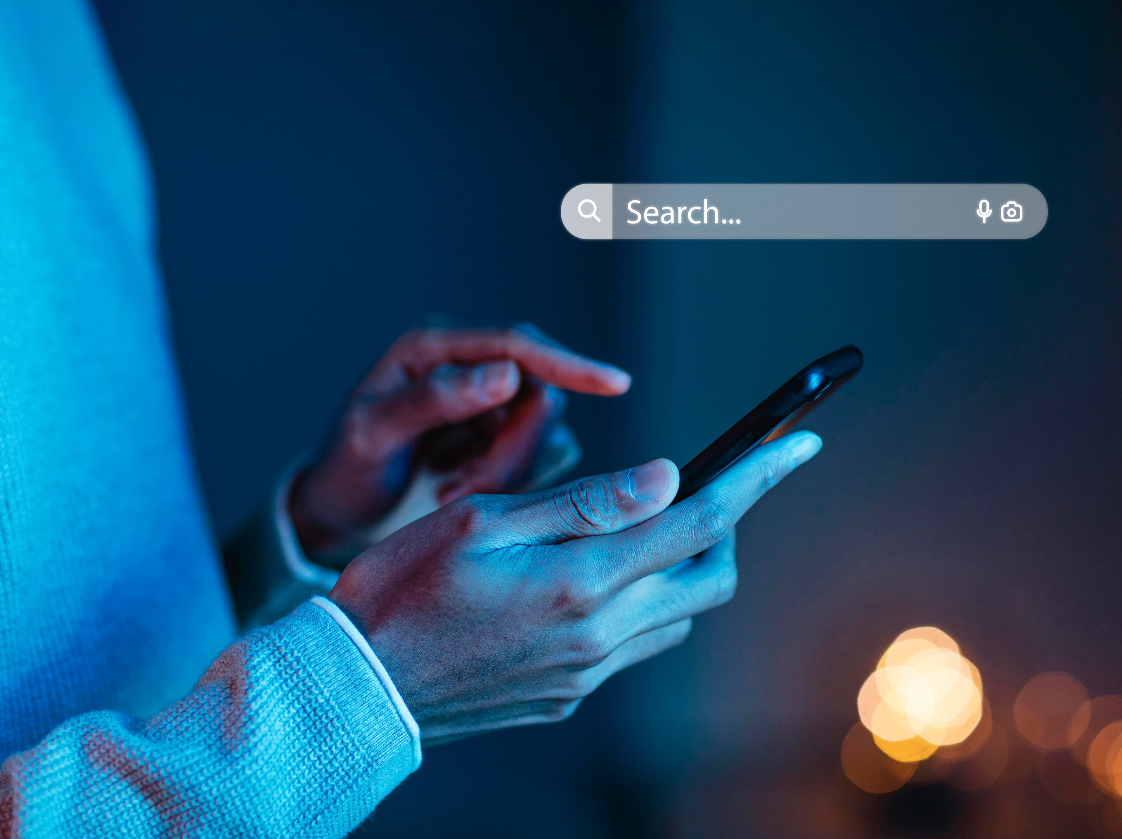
Comparing the ribbed cuff near (356, 694) and the point at (2, 252), the more distant object is the point at (2, 252).
Straight-line distance, the black smartphone near (770, 418) to the ribbed cuff near (356, 694): eighteen centimetres.
Checking the black smartphone near (770, 418) against the point at (445, 342), the farther from the camera turns out to be the point at (445, 342).
The point at (135, 664) sits thirty-seven centimetres from the camera.
Measured from the camera, the point at (687, 591) is thirty-three centimetres away.
